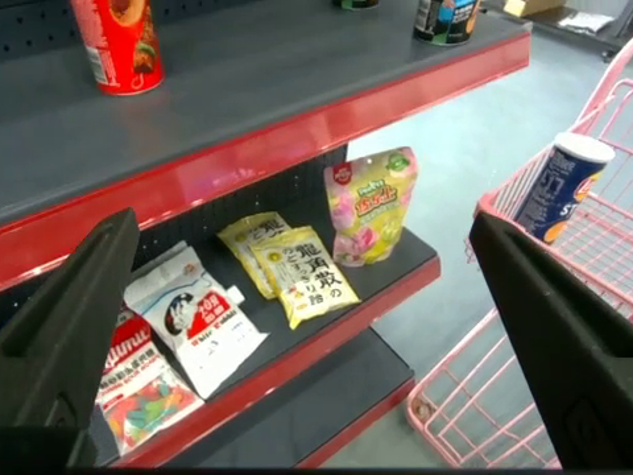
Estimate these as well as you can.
Input: What's the depth to the spot at (456, 42)?
a) 143.0 centimetres b) 86.5 centimetres c) 236.3 centimetres d) 52.4 centimetres
Output: d
Input: What's the depth to the spot at (455, 457)?
a) 64.6 centimetres b) 40.6 centimetres c) 102.7 centimetres
Output: c
Input: What's the depth to the spot at (298, 341)?
a) 33.6 centimetres b) 70.0 centimetres
Output: b
Input: What's the depth to the spot at (425, 69)?
a) 33.9 centimetres b) 47.6 centimetres c) 93.9 centimetres d) 66.8 centimetres
Output: b
Input: What's the depth to the spot at (347, 94)?
a) 105.8 centimetres b) 66.8 centimetres c) 42.2 centimetres
Output: c
